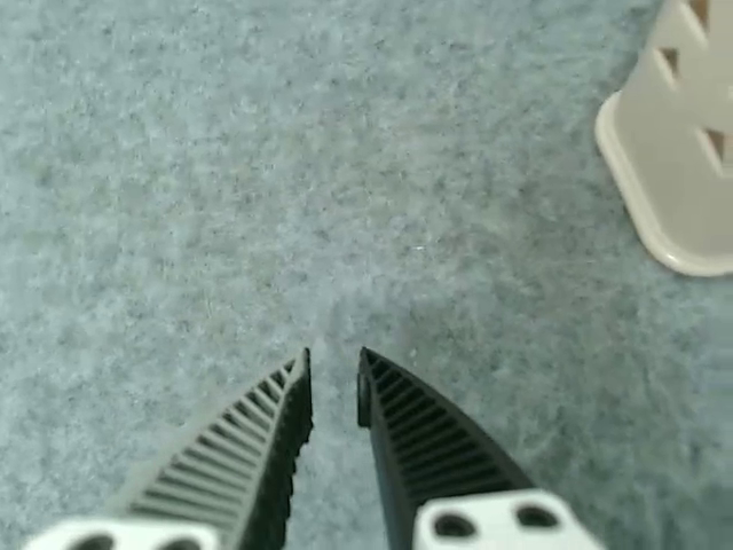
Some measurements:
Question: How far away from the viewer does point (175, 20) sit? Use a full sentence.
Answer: The depth of point (175, 20) is 20.9cm.

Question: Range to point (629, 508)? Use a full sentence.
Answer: Seen from the camera, point (629, 508) lies at a depth of 13.9cm.

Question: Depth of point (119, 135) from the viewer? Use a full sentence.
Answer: The camera sees point (119, 135) at a depth of 19.6cm.

